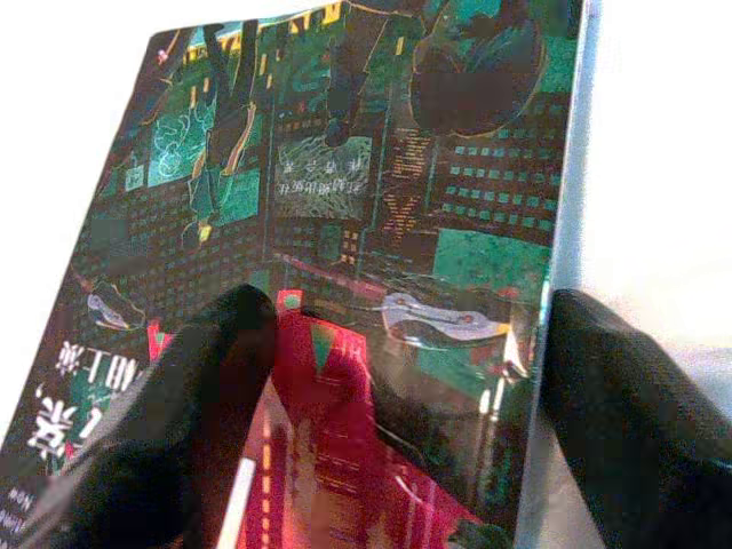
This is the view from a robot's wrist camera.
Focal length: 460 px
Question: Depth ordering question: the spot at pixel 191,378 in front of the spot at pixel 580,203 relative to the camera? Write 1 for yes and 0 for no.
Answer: 1

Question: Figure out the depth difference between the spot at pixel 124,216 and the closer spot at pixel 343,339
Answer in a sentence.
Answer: Depth-wise, the spot at pixel 124,216 exceeds the spot at pixel 343,339 by 1.6 in.

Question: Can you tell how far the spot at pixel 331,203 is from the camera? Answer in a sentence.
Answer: By my estimate, the spot at pixel 331,203 is 4.2 in from the camera.

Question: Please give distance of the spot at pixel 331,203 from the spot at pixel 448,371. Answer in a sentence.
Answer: As the crow flies, the spot at pixel 331,203 to the spot at pixel 448,371 is 1.8 in.

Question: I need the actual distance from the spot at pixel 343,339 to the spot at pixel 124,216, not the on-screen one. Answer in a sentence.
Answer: The distance from the spot at pixel 343,339 to the spot at pixel 124,216 is 3.4 in.

